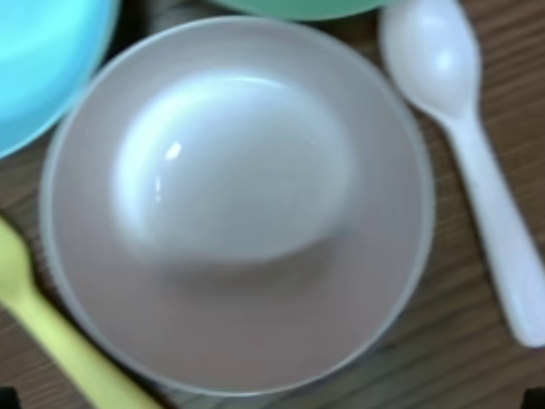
- the spot at pixel (77, 223) depth (mm): 186
- the spot at pixel (370, 171) to the spot at pixel (21, 284) straight line (mm): 138
- distance camera to the spot at pixel (370, 171) (mm): 209
- viewer distance to the spot at pixel (371, 295) (mm): 197
- est. distance the spot at pixel (93, 42) to the spot at pixel (328, 75) (mm): 76
